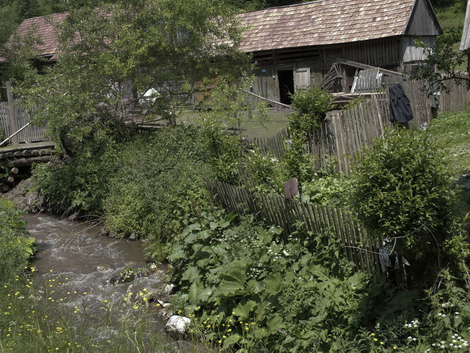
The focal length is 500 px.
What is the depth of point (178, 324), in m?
6.402
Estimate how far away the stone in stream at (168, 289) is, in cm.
761.3
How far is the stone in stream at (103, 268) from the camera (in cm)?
899.2
